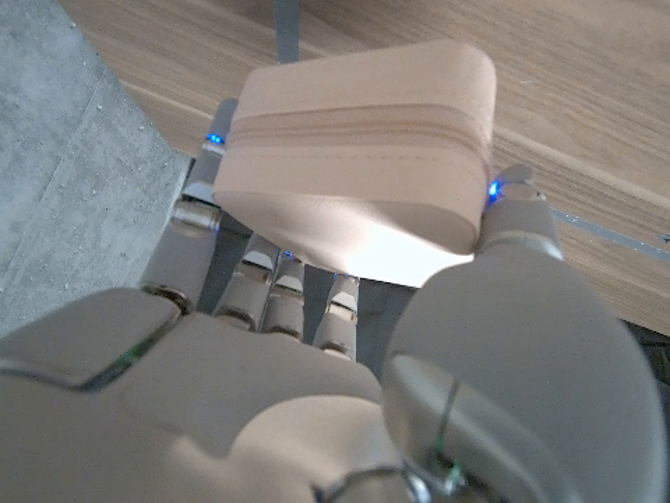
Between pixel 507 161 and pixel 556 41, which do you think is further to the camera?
pixel 507 161

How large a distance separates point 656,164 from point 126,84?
1.925 feet

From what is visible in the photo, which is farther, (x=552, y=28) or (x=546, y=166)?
(x=546, y=166)

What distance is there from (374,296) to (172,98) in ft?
1.58

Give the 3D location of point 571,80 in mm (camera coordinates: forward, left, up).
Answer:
(210, -162, 108)

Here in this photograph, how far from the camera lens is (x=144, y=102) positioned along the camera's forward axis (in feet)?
1.51

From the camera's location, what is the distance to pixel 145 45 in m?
0.33

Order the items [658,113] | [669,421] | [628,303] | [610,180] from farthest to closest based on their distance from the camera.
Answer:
[669,421] > [628,303] > [610,180] > [658,113]

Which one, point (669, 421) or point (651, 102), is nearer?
point (651, 102)

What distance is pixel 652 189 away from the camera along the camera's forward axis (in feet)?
0.93

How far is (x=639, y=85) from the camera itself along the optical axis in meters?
0.20

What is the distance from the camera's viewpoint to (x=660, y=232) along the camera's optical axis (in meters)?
0.34

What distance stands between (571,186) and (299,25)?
11.82 inches

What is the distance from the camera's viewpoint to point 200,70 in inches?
13.39

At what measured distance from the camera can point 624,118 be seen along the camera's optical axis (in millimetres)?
224

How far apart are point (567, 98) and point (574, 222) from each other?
0.22 meters

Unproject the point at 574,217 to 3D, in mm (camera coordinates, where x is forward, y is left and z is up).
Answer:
(369, -290, 38)

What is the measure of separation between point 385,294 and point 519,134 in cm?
44.2

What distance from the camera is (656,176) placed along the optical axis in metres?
0.27

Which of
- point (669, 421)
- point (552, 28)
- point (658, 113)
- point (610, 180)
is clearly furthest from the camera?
point (669, 421)

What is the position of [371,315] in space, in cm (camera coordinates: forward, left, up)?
(66.9, -8.2, -12.9)

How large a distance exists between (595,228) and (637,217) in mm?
50

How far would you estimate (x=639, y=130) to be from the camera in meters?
0.23
